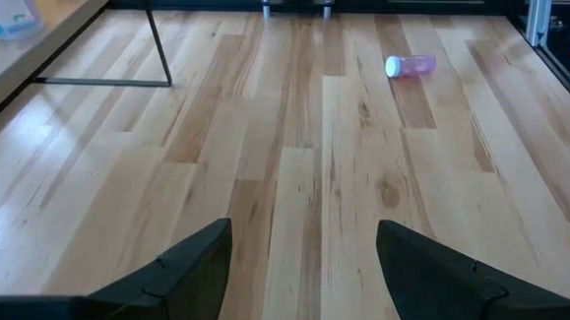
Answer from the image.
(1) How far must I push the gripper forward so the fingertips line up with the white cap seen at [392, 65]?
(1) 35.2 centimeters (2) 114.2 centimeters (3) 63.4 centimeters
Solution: 1
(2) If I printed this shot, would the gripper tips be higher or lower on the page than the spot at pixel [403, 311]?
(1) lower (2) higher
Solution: 2
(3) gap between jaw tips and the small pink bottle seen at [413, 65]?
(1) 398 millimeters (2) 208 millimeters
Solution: 1
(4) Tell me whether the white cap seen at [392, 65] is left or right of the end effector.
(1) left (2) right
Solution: 2
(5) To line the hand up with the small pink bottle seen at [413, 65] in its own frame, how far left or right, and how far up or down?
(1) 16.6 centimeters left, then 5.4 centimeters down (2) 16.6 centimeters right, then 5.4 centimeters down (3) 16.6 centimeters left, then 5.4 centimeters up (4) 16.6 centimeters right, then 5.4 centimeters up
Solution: 4
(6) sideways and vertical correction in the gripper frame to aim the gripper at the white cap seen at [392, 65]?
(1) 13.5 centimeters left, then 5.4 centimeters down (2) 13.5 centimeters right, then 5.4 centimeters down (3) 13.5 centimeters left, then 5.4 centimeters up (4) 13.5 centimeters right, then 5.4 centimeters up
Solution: 4
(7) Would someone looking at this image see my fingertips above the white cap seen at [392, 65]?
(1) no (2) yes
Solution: 1
